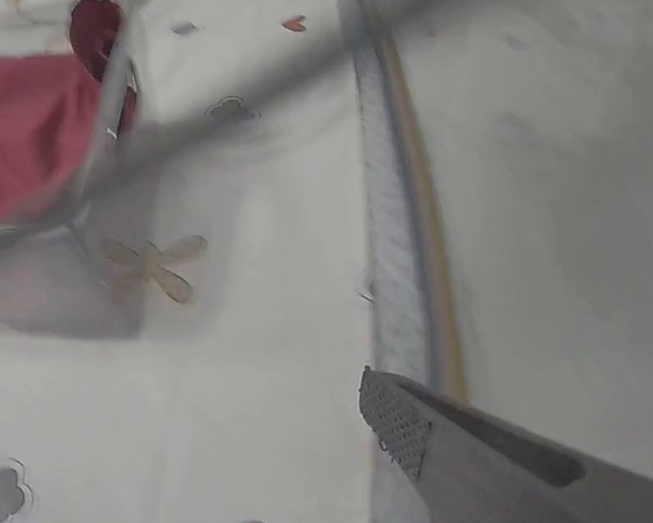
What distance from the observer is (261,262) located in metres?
0.31

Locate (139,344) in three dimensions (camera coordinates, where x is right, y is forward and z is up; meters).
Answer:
(-0.120, 0.268, -0.059)

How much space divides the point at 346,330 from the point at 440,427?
0.676ft

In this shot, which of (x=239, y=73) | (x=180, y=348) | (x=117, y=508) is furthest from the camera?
(x=239, y=73)

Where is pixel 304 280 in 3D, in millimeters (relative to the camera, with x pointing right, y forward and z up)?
(-15, 308, -14)

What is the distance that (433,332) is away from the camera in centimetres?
29.0

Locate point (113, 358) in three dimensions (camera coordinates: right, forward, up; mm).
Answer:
(-134, 260, -69)

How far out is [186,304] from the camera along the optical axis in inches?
11.35

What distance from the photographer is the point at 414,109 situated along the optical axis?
346mm

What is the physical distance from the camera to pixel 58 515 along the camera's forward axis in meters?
0.20

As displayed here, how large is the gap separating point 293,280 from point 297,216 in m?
0.06

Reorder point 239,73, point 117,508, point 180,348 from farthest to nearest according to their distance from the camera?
point 239,73, point 180,348, point 117,508

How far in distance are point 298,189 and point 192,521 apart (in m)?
0.25

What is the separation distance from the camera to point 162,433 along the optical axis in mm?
240

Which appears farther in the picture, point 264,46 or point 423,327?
point 264,46

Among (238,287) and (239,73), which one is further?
(239,73)

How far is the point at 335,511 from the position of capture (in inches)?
9.14

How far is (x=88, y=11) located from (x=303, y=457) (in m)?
0.31

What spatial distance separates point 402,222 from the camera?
1.122ft

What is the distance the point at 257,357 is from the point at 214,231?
0.10 m

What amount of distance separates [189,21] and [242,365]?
0.45 m

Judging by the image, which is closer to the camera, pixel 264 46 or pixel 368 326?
pixel 368 326

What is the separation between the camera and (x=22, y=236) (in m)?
0.15
